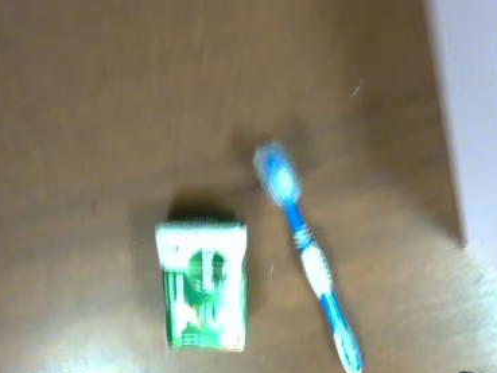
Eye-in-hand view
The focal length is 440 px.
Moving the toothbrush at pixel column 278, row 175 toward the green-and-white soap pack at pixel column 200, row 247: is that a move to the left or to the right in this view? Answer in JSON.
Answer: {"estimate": "left"}
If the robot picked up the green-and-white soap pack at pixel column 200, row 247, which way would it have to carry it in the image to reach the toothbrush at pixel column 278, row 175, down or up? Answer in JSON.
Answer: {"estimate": "up"}
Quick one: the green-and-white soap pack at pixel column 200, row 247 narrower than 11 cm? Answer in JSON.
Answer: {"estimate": true}
